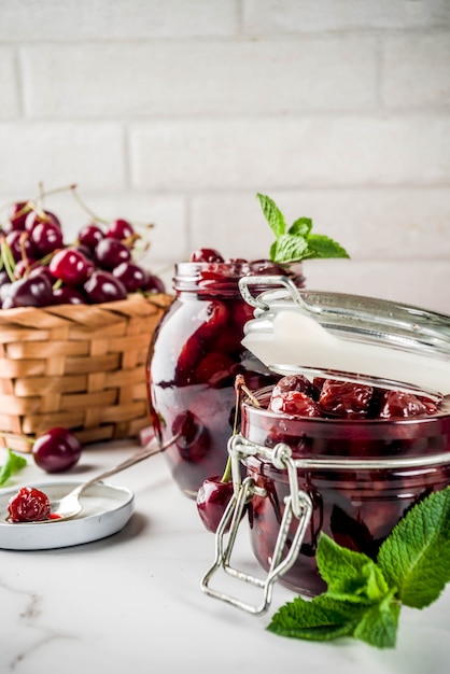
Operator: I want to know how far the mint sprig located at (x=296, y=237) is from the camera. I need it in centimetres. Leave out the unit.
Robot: 60.0
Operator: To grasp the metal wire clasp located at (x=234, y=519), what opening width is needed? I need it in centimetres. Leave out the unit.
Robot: 3.2
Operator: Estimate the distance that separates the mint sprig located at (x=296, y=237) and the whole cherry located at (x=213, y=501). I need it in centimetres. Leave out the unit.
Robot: 13.6
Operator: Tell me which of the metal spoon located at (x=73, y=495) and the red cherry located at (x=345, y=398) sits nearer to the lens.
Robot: red cherry
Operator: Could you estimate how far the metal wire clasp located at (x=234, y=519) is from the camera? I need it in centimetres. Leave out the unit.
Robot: 51.1
